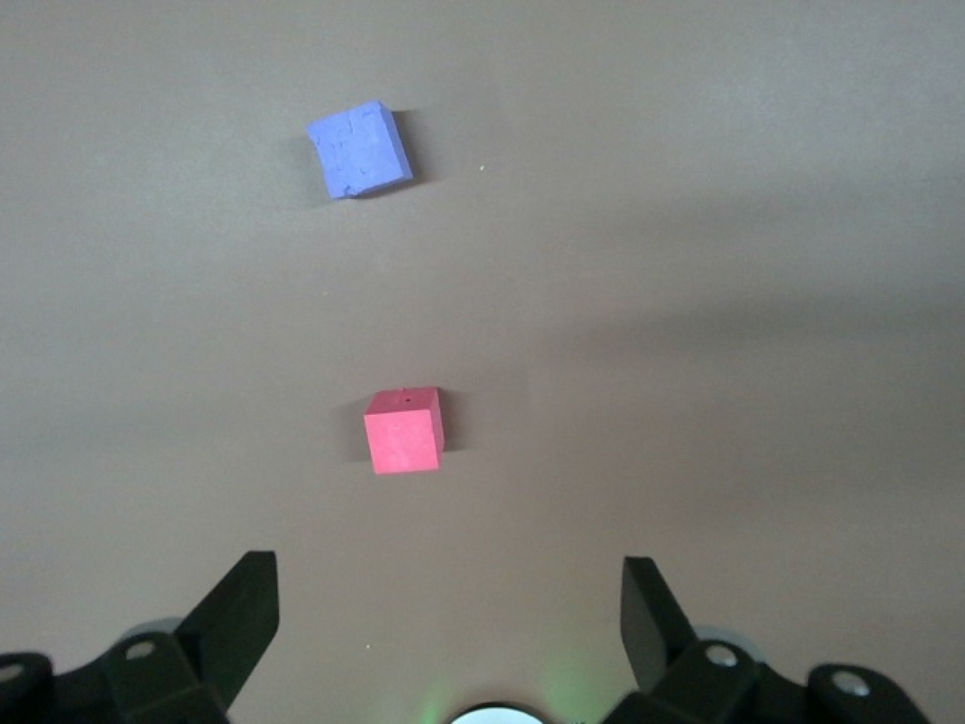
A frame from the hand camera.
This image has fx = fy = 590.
Query: In the gripper's own coordinates, how far up or down is the purple-blue cube at (356,142) from its approach axis, in mm? Use signs: + is down.
Result: -211
Query: Hey, is the pinkish-red foam cube at (403,418) within 200 mm of your fingertips right now? Yes or no?
Result: No.
Query: tcp to the purple-blue cube at (356,142) along the approach axis, how far
Answer in mm.
Result: 306
Query: Left or right of the claw is the purple-blue cube at (356,142)?
Result: left
